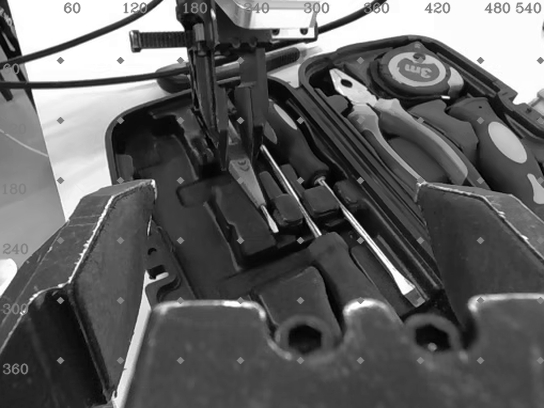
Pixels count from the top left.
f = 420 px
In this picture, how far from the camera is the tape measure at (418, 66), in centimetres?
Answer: approx. 32.8 cm
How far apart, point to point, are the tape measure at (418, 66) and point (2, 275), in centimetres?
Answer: approx. 102.5 cm
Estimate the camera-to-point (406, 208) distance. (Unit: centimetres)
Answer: approx. 24.4 cm
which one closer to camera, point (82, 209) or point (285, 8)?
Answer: point (82, 209)
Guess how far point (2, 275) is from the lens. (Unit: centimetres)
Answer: approx. 98.1 cm
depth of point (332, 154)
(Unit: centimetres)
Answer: approx. 27.5 cm
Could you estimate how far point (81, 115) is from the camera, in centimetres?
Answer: approx. 32.6 cm
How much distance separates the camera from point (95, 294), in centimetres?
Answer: approx. 6.4 cm
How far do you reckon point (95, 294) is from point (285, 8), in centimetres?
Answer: approx. 15.2 cm
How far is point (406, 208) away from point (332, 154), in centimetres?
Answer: approx. 5.9 cm
